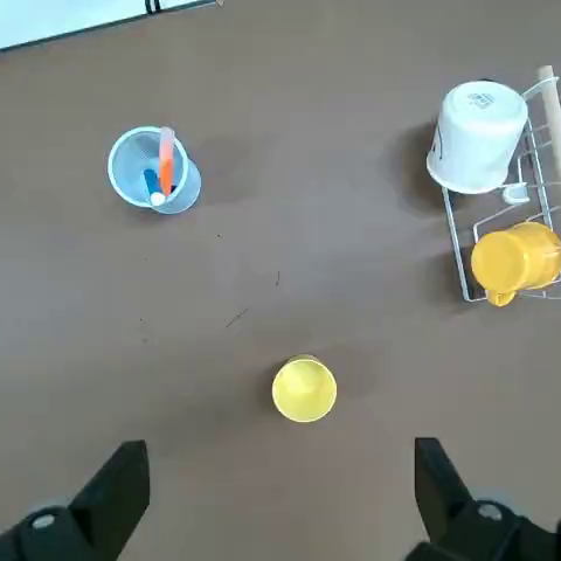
1. From this photo, how wide is the upright yellow cup? Answer in cm. Reply in plain English.
The width of the upright yellow cup is 8.3 cm.
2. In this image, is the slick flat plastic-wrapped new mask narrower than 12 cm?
The camera can't see the slick flat plastic-wrapped new mask from here.
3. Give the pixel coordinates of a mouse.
I can't answer that: there isn't a mouse in the photo.
